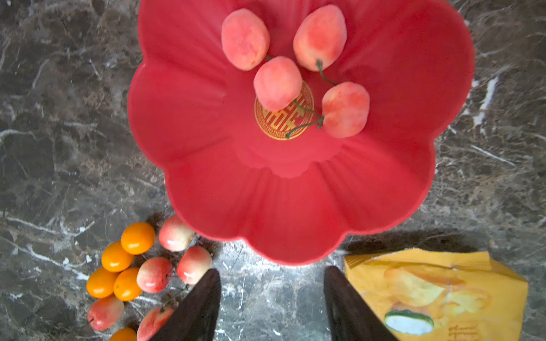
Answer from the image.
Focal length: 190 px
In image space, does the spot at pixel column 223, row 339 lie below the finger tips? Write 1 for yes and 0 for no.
1.
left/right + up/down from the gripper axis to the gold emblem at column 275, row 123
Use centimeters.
Right 0.2 cm, then up 4.0 cm.
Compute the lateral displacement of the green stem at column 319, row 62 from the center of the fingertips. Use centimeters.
Right 3.7 cm.
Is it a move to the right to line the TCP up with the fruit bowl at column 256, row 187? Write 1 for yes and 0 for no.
0
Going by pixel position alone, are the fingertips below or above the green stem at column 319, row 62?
Below.
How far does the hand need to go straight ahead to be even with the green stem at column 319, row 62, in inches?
About 4.6 in.
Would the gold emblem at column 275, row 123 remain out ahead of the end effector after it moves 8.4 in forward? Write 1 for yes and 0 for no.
0
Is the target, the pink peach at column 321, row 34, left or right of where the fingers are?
Right.
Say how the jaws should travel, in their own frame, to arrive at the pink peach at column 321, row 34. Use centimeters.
Right 3.6 cm, then up 10.8 cm, then forward 10.8 cm.
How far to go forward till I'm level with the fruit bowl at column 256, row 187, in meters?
About 0.106 m.
